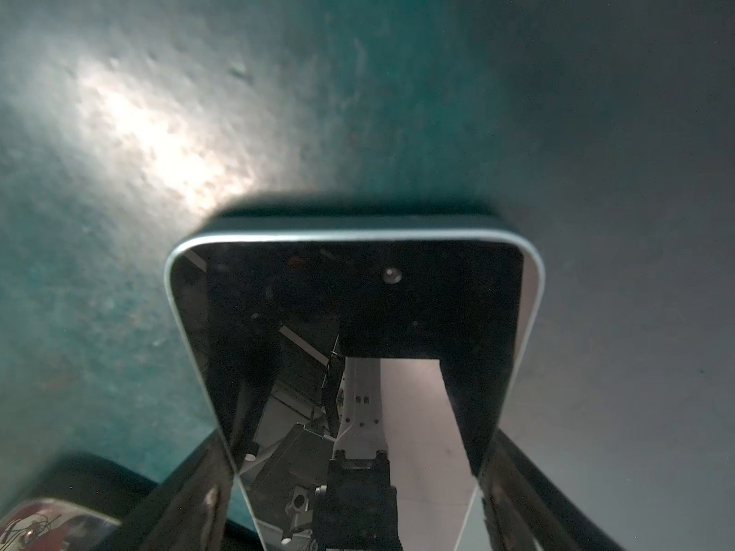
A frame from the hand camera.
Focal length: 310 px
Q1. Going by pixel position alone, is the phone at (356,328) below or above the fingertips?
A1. Above.

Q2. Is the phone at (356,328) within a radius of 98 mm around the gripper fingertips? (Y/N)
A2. Y.

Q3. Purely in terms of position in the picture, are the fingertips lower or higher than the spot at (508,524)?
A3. Higher.

